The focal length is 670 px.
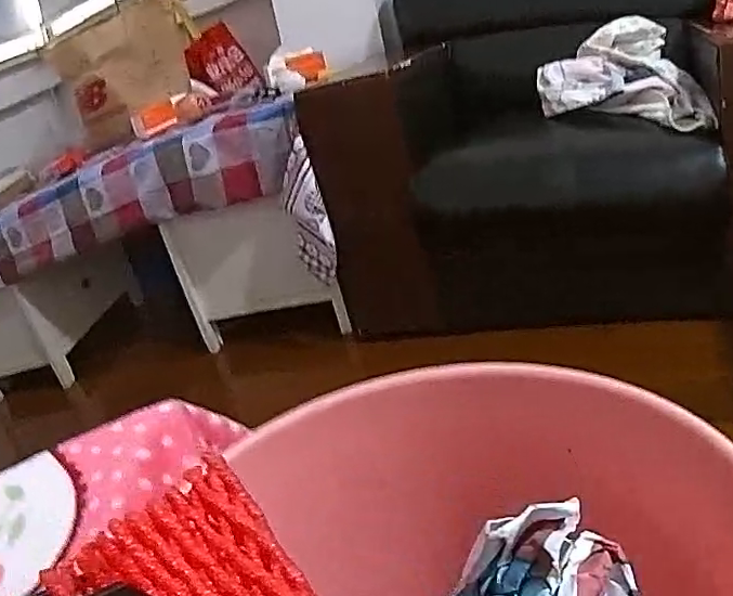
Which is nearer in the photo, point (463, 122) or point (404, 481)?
point (404, 481)

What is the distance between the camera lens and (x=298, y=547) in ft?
0.855

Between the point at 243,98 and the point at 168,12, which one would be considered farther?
the point at 168,12

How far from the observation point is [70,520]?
30.1 centimetres

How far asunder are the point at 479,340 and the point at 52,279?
3.982ft

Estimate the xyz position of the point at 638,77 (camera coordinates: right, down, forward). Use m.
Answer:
(0.479, -0.449, 1.163)

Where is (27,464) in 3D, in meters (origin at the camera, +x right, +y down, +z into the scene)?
(-0.204, 0.080, 0.350)

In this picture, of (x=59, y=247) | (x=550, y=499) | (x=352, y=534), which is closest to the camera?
(x=550, y=499)

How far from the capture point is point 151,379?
62.78 inches

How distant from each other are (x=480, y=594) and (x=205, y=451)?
0.247m

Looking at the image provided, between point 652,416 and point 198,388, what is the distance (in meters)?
1.355

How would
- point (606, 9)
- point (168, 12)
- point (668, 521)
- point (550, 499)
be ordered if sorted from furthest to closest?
1. point (168, 12)
2. point (606, 9)
3. point (550, 499)
4. point (668, 521)

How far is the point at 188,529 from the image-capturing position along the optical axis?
6.14 inches

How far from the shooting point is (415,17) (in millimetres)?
1550

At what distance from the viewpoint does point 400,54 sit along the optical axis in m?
1.439

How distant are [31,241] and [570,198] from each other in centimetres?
123.1

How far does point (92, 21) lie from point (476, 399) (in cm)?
230.7

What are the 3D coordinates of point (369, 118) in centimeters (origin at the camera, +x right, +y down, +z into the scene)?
(-0.7, -31.5, 114.8)

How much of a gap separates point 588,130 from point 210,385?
934mm

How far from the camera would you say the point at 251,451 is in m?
0.253

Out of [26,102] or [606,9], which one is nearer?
[606,9]

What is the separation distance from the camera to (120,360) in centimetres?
177.4

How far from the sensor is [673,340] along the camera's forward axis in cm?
110.1
